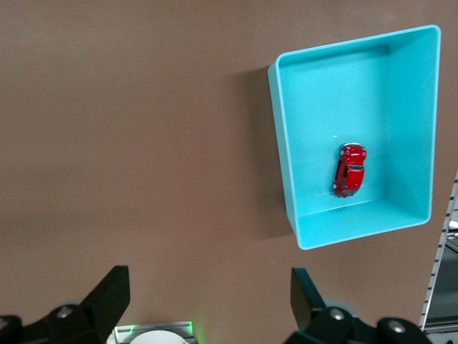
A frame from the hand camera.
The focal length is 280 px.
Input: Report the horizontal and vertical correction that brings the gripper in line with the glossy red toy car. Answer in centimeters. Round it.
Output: right 24 centimetres, then up 3 centimetres
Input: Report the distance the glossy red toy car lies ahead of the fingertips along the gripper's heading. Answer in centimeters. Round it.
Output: 35 centimetres
